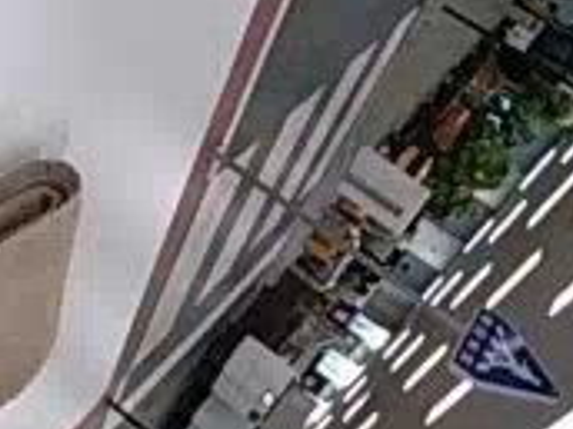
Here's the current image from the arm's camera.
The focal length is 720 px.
Seen from the camera, the spot at pixel (194, 221) lies further off than the spot at pixel (78, 300) by about 12 feet.
The picture puts the spot at pixel (154, 300) at a depth of 15 feet.
In this image, the depth of the spot at pixel (304, 88) is roughly 15 feet.
The camera sees the spot at pixel (544, 394) at a depth of 11 feet.
The direct distance between the spot at pixel (18, 364) and the spot at pixel (154, 300) works out to 14 feet.
